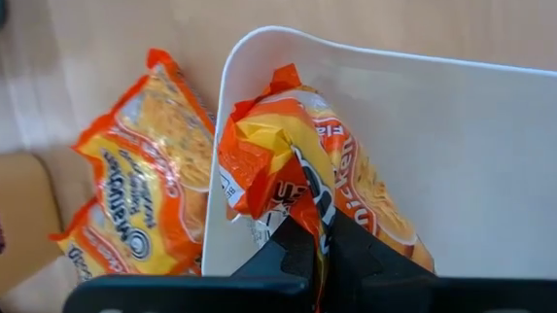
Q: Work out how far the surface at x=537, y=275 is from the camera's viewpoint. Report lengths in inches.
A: ~6.8 inches
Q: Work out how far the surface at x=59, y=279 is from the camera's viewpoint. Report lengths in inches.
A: ~14.0 inches
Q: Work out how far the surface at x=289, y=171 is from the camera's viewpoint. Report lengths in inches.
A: ~3.5 inches
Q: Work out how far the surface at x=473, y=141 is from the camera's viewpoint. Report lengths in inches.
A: ~6.8 inches
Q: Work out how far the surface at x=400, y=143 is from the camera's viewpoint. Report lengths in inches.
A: ~7.4 inches
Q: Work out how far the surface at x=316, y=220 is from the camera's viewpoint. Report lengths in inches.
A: ~3.3 inches
